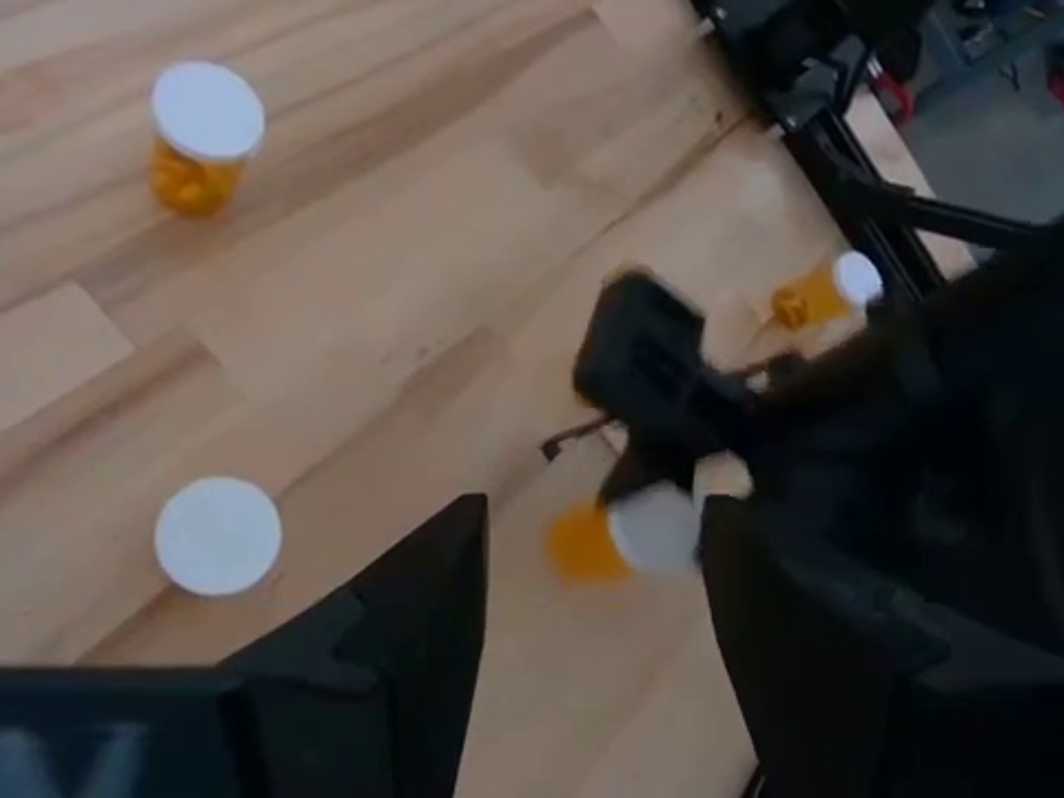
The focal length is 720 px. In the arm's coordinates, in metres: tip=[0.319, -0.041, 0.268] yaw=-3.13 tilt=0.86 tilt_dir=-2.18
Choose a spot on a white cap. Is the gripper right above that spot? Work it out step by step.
White cap: at (207, 103)
Where the gripper would land: (227, 603)
Offset right in the image ≈ -0.049 m
Offset up in the image ≈ 0.206 m
Image right, in the arm's axes = (cos(yaw), sin(yaw)) = (cos(-3.13), sin(-3.13)) = (-1.000, -0.012)
Image up, in the arm's axes = (-sin(yaw), cos(yaw)) = (0.012, -1.000)
Move = offset right × image right + offset up × image up = -0.049 × (-1.000, -0.012) + 0.206 × (0.012, -1.000) = (0.051, -0.205) m
Target = tip + move = (0.319, -0.041) + (0.051, -0.205) = (0.370, -0.246) m
Length of the move = √(0.051² + (-0.205)²) = 0.211 m
Lined up (within 0.02 m)? 0.211 ≥ 0.02, so no
